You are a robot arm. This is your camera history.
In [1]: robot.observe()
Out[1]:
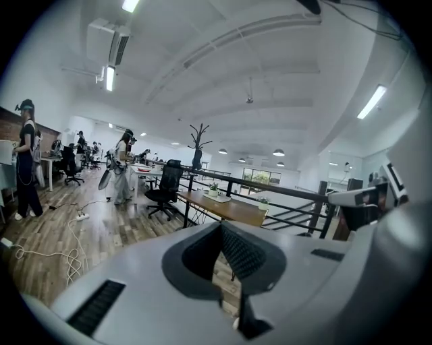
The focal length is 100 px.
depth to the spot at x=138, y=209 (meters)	1.77
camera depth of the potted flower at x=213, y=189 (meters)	1.31
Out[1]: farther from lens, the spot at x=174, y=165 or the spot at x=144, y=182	spot at x=144, y=182
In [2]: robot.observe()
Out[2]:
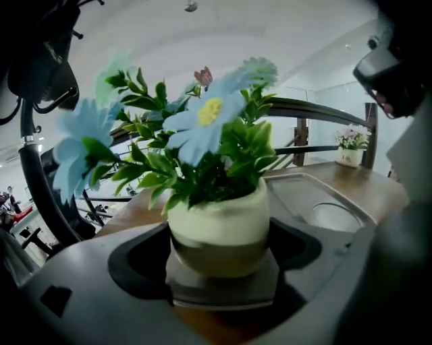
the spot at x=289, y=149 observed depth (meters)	0.43
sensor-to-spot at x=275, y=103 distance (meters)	0.34
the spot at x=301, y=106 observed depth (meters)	0.33
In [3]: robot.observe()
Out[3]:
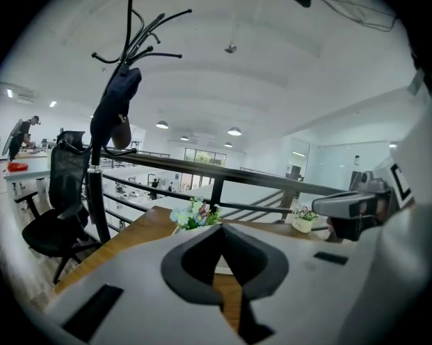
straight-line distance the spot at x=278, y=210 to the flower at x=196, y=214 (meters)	0.64
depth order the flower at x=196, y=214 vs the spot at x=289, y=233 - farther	spot at x=289, y=233
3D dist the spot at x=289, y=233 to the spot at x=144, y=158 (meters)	1.01
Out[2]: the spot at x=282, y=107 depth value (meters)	0.34
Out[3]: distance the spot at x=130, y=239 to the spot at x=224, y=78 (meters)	3.74
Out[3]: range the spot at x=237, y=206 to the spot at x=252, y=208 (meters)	0.11
